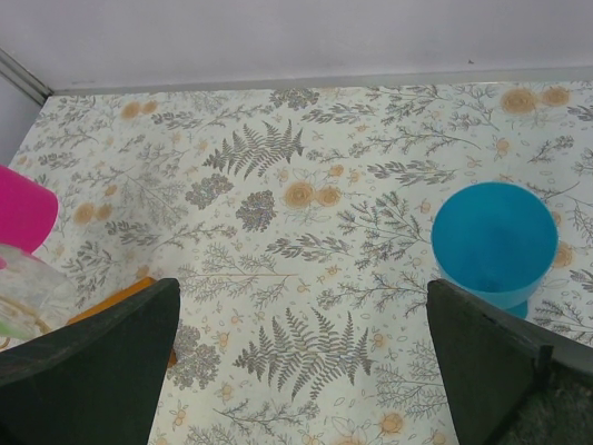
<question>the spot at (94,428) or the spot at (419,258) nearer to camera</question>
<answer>The spot at (94,428)</answer>
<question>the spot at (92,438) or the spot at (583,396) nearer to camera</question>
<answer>The spot at (583,396)</answer>
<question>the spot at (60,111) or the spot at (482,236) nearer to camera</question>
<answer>The spot at (482,236)</answer>
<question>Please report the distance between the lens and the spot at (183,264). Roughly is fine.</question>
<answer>23in</answer>
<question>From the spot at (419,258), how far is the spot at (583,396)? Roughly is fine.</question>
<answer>17in</answer>
